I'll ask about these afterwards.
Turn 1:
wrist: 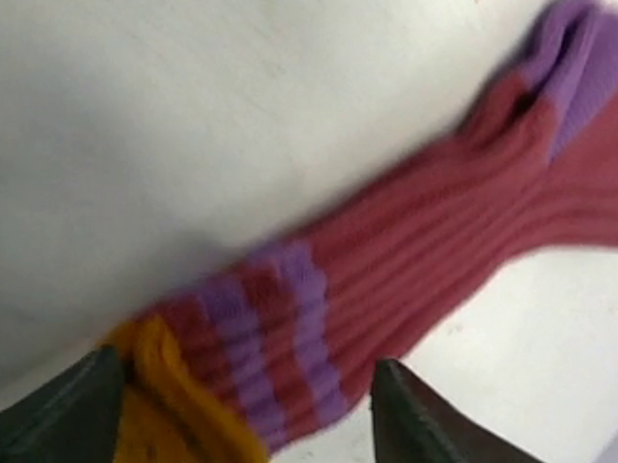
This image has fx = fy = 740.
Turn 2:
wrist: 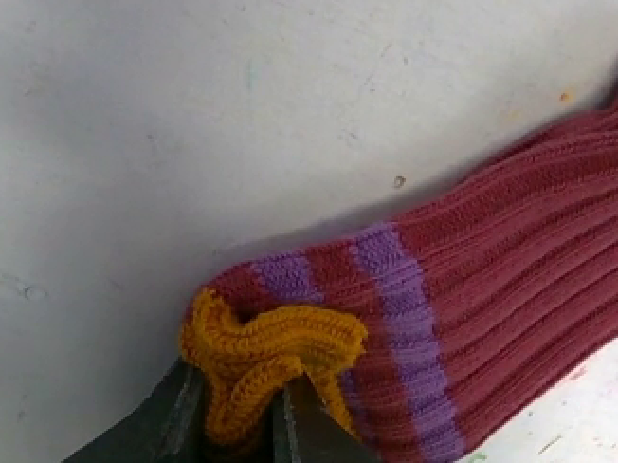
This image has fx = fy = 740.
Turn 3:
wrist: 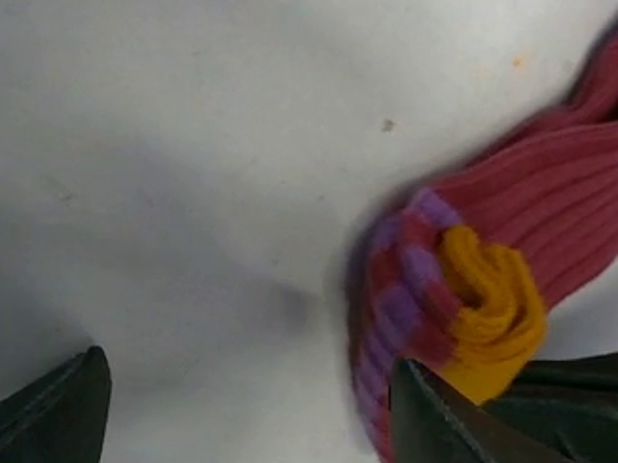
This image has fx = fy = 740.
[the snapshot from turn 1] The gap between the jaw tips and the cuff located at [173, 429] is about 3.0 centimetres.
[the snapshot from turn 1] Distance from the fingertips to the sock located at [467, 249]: 10.4 centimetres.
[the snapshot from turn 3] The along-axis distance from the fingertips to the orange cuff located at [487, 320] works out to 2.0 centimetres.
